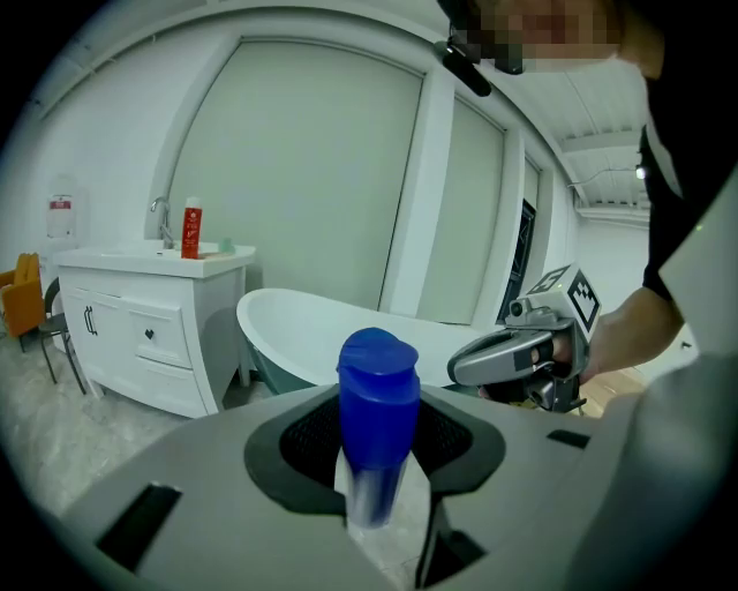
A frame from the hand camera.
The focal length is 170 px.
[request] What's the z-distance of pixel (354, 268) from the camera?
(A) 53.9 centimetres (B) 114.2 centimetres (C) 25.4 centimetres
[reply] (B)
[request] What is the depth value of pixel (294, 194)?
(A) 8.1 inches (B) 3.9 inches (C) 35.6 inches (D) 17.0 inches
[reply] (C)
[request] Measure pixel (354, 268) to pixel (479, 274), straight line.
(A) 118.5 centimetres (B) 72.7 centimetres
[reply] (A)
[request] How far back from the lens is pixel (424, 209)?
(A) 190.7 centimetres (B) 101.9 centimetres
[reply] (B)
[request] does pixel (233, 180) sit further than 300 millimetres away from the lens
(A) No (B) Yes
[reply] (B)
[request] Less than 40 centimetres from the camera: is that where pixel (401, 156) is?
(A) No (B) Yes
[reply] (A)
